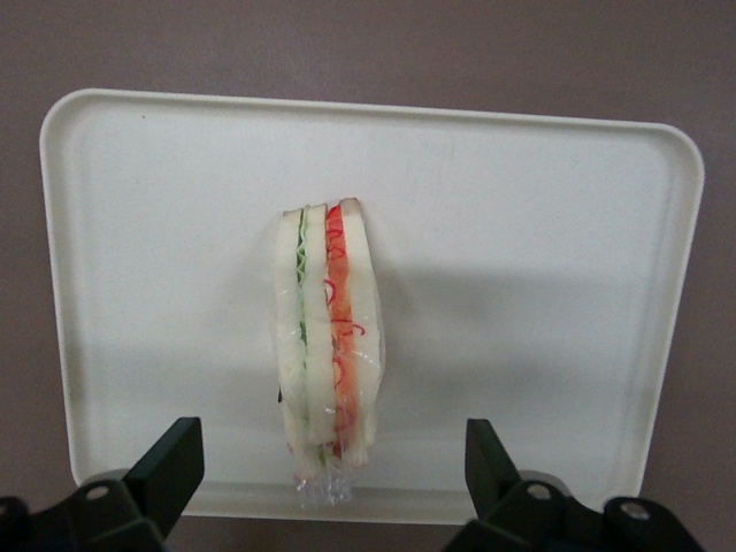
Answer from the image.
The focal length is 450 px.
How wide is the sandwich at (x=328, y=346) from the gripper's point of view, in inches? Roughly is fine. 2
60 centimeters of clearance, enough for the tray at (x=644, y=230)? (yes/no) yes
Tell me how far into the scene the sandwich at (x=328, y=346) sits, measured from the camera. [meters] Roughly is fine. 0.22
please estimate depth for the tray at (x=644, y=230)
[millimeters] 270
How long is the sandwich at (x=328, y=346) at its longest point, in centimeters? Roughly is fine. 14
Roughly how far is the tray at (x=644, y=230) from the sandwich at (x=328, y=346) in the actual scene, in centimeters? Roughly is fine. 20
